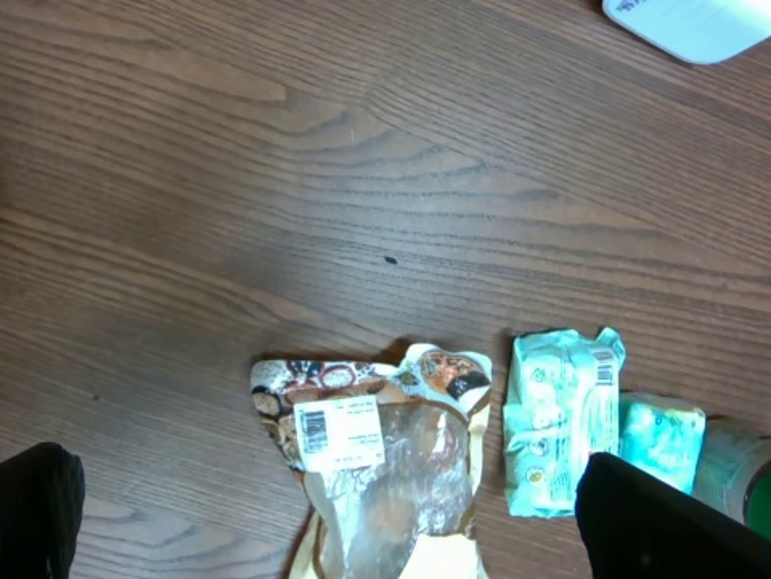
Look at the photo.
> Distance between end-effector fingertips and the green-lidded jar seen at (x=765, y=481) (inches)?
13.4 in
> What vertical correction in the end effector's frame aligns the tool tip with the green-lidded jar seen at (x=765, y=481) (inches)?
down by 6.4 in
